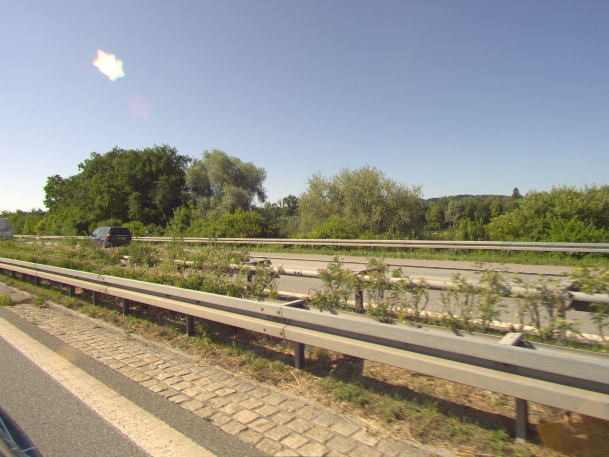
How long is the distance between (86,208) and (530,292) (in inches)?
2866

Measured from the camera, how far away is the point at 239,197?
51.4m

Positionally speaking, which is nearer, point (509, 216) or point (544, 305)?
point (544, 305)

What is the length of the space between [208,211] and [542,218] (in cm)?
4211

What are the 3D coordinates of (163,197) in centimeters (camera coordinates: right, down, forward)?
(-2044, -442, 5472)

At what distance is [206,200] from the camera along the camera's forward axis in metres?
54.5

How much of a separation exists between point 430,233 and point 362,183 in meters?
7.27

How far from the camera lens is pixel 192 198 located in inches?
2156

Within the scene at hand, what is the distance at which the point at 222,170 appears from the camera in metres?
56.2

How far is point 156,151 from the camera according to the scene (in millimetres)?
57038

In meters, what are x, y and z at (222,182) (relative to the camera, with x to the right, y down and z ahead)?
(-11.93, -6.43, 54.89)

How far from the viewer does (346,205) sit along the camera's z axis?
35632 mm

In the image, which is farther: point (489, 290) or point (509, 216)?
point (509, 216)

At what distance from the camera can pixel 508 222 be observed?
22.5 metres

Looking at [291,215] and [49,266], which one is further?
[291,215]

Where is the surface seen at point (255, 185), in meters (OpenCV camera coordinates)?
(-7.49, -6.37, 57.66)

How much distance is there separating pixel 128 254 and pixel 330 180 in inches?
1149

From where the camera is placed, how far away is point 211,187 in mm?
57483

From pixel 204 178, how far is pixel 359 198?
1146 inches

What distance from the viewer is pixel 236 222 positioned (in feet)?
107

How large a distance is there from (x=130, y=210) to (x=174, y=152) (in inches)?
497

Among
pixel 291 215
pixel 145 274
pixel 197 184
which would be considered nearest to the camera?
pixel 145 274

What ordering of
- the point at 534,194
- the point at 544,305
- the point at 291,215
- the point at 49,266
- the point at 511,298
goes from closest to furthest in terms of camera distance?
the point at 511,298 → the point at 544,305 → the point at 49,266 → the point at 534,194 → the point at 291,215
